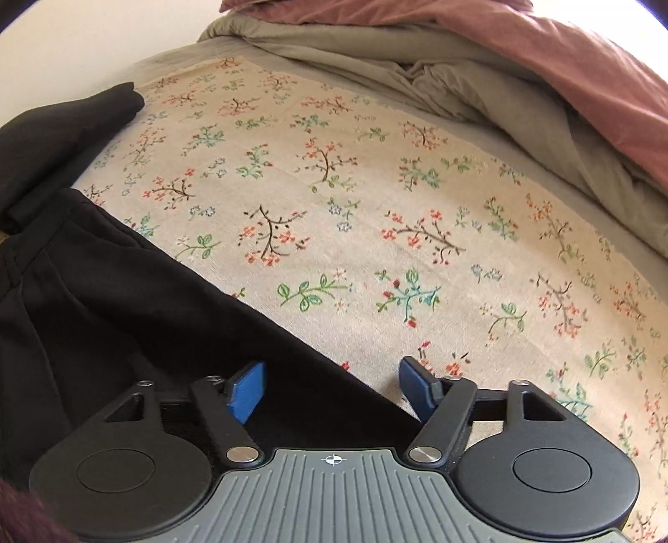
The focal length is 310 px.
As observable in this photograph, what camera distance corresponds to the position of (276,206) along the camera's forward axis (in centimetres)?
21.6

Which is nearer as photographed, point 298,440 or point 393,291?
point 298,440

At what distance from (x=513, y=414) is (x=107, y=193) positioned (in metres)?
0.336

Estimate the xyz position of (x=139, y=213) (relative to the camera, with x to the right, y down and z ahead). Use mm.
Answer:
(-160, -61, 213)

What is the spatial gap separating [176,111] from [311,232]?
0.283m

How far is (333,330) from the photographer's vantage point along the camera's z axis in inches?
6.54

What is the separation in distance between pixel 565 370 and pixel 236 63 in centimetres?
58.8

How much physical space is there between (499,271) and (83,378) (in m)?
0.264

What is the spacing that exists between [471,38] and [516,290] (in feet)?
0.966

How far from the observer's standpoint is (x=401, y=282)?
183 millimetres

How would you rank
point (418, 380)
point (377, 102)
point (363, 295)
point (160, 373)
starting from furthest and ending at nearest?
point (377, 102), point (363, 295), point (160, 373), point (418, 380)

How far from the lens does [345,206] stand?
0.712 feet

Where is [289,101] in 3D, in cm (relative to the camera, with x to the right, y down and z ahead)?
(-5.3, -21.6, 31.0)

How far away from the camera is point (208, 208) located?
215 mm

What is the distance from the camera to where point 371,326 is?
0.549ft

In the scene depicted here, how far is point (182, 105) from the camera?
31.9cm

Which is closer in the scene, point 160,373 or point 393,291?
point 160,373

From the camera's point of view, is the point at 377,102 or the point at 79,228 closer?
the point at 79,228

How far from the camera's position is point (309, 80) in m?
0.352

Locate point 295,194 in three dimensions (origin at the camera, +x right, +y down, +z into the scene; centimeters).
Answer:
(-2.9, -7.0, 22.3)

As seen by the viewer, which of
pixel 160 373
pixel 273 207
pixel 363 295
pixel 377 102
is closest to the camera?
pixel 160 373

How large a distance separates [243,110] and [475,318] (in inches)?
12.44

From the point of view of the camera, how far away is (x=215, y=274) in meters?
0.183
